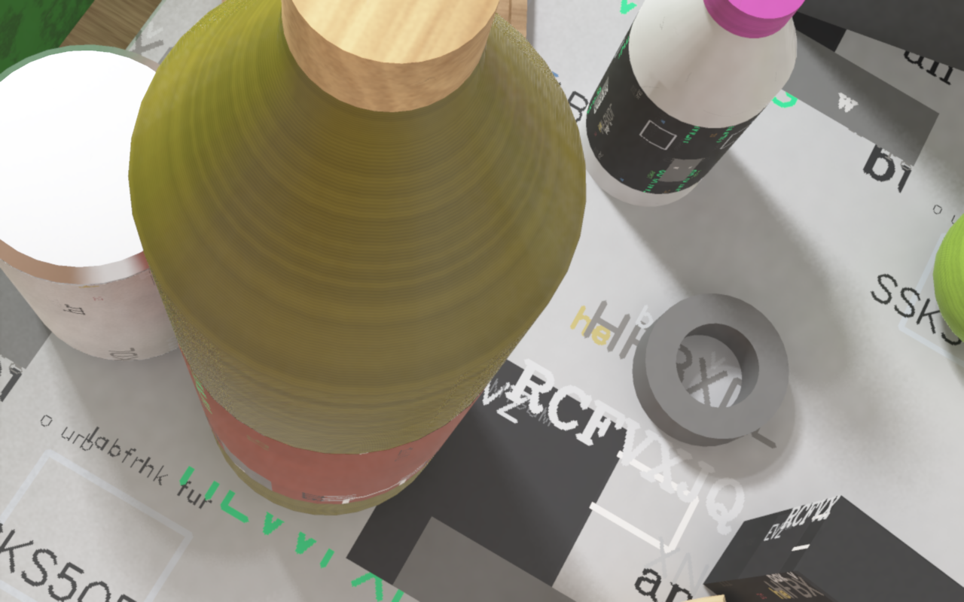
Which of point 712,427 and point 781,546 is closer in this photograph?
point 781,546

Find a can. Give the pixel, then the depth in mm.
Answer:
[78,200], 360 mm

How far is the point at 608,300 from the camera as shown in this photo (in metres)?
0.492

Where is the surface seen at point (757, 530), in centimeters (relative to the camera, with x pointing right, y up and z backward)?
(9.8, -8.2, -45.0)

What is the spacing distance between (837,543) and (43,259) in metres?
0.248

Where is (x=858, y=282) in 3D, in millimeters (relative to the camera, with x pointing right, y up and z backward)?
(151, 7, -509)

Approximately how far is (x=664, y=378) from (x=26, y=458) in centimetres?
22.9

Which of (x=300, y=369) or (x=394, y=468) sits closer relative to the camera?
(x=300, y=369)

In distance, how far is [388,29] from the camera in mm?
167

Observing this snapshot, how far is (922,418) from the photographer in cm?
49.8

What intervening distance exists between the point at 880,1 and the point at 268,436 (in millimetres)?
336

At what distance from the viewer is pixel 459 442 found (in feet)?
1.538

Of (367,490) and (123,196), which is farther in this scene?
(367,490)

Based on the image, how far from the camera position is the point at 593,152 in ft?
1.609

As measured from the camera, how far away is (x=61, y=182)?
1.182ft

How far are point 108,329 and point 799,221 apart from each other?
272mm

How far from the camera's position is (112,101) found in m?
0.369

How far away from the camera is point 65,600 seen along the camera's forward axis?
435 millimetres
